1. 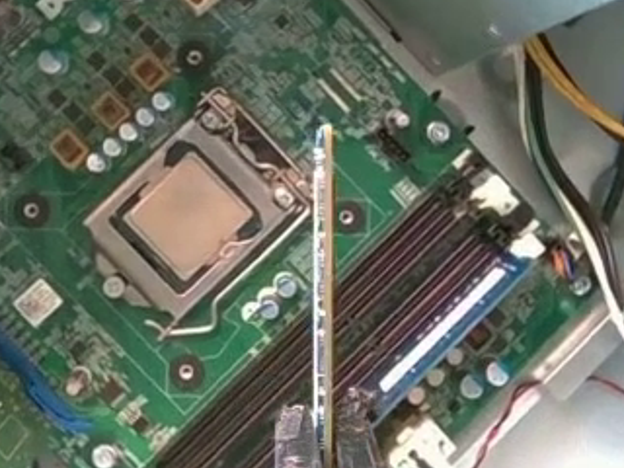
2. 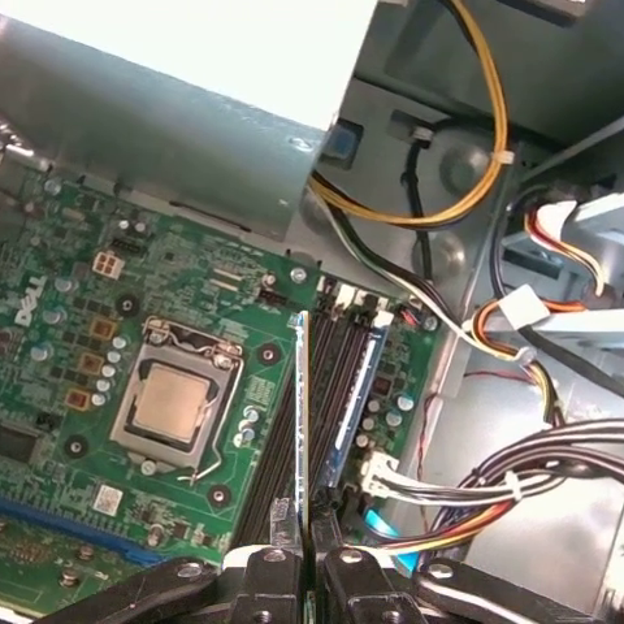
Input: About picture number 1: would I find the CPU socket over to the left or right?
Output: left
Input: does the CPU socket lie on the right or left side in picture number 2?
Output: left
